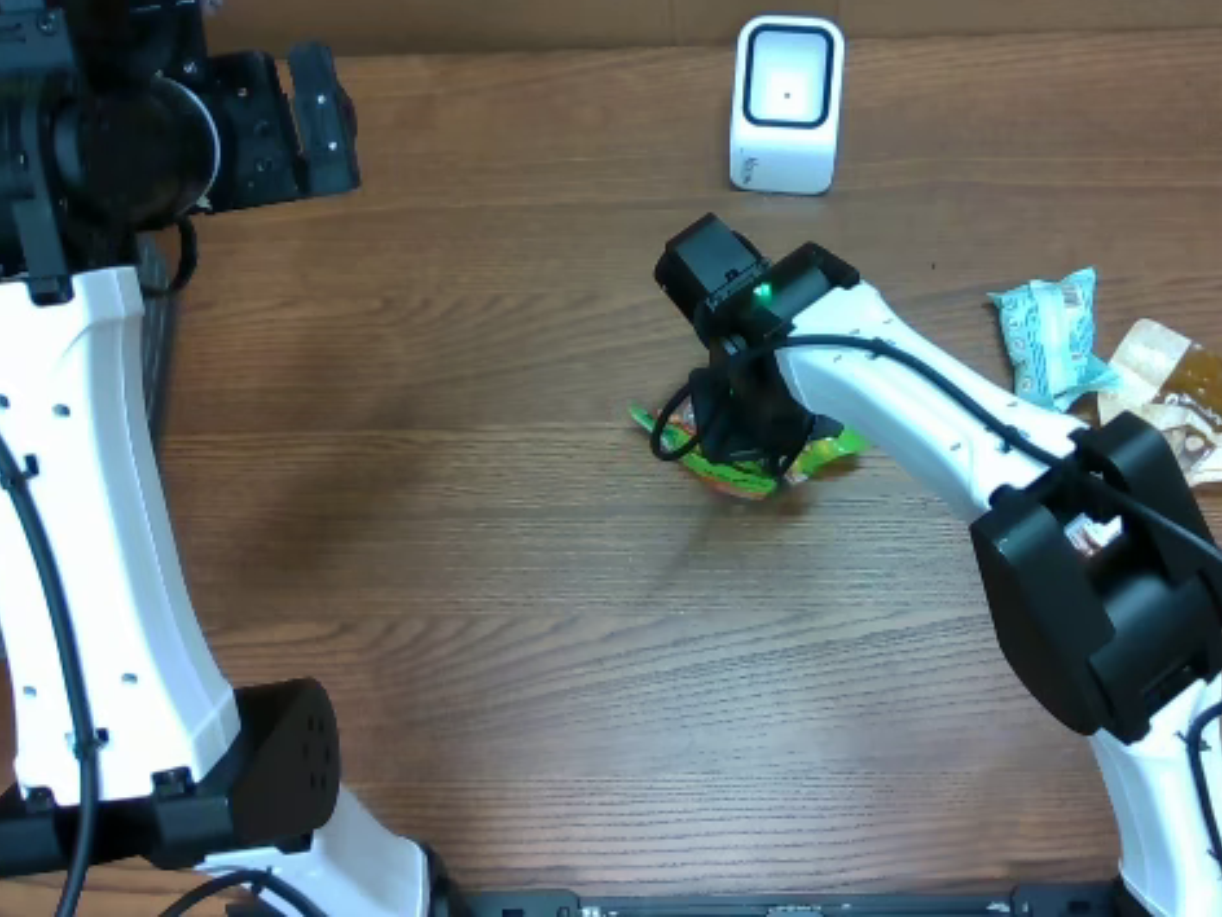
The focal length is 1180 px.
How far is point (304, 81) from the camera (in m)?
0.55
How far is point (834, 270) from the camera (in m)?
0.65
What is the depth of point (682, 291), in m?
0.75
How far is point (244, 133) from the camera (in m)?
0.53
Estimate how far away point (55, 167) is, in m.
0.37
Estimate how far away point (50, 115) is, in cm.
36.7
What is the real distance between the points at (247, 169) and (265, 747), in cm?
25.9
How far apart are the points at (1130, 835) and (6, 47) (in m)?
0.64
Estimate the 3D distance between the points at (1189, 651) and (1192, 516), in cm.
6.4
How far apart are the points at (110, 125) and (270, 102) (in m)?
0.14
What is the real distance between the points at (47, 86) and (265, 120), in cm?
16.4
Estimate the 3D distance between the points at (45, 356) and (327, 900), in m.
0.33
